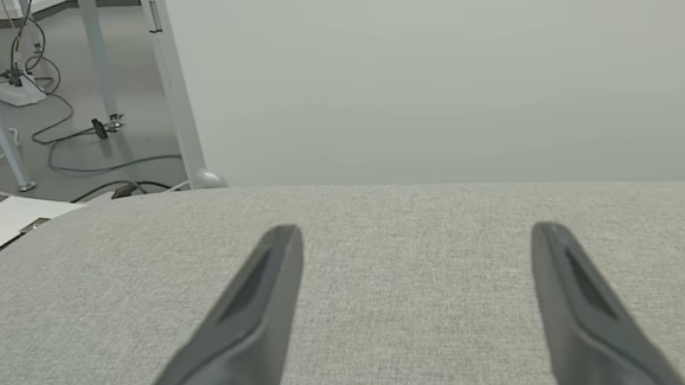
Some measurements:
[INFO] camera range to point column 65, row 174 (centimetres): 142.9
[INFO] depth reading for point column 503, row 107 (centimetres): 62.5
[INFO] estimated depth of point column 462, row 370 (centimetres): 26.1
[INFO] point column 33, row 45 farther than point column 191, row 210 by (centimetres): 197.6
